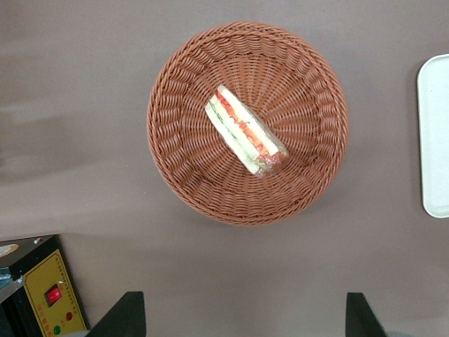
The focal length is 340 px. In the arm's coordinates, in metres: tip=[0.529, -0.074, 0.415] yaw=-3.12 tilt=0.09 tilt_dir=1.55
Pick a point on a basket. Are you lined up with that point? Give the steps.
Basket: pixel (274, 72)
Spot straight below the gripper: (263, 173)
Error right in the image ≈ 0.017 m
Error up in the image ≈ 0.131 m
Image right, in the arm's axes = (cos(yaw), sin(yaw)) = (cos(-3.12), sin(-3.12)) = (-1.000, -0.022)
Image up, in the arm's axes = (-sin(yaw), cos(yaw)) = (0.022, -1.000)
Move = error right × image right + error up × image up = 0.017 × (-1.000, -0.022) + 0.131 × (0.022, -1.000) = (-0.014, -0.131) m
Goal = tip + move = (0.529, -0.074) + (-0.014, -0.131) = (0.515, -0.205) m
Length of the move = √((-0.014)² + (-0.131)²) = 0.132 m
Lined up (within 0.02 m)? 0.132 ≥ 0.02, so no
